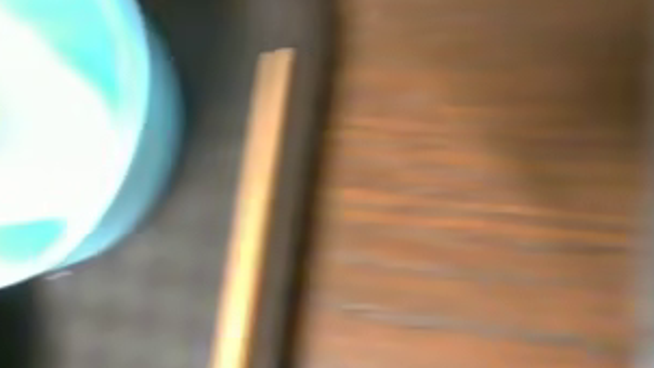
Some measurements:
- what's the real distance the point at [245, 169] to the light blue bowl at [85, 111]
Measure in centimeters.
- The point at [245, 169] and the light blue bowl at [85, 111] sit about 5.5 cm from each other.
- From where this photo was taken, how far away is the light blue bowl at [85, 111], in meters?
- The light blue bowl at [85, 111] is at a depth of 0.227 m.
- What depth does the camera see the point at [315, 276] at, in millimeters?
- The camera is separated from the point at [315, 276] by 232 mm.
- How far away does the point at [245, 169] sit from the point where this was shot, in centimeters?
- In this image, the depth of the point at [245, 169] is roughly 24.0 cm.
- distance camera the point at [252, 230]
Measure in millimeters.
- The depth of the point at [252, 230] is 232 mm.
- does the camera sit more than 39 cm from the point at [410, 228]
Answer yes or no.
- No
